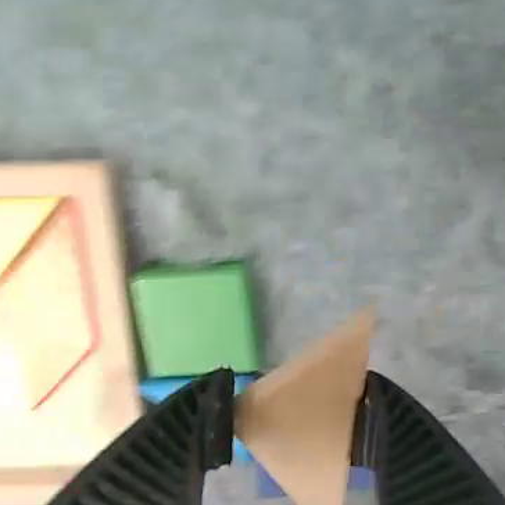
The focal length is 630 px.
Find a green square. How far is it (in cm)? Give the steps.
Pixel: (194, 318)
Opposite edges: (135, 322), (254, 316)
Size in pixels = sqrt((254 - 135)**2 + (322 - 316)**2) = 119 px
Real size ~ 3.9 cm
Distance from the camera = focal length * real size / size in pixels = 630 * 3.9 / 119 = 20.6 cm
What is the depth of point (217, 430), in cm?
11.3
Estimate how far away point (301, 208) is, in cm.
20.0
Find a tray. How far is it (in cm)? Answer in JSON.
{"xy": [115, 282], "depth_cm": 19.9}
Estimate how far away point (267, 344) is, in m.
0.22
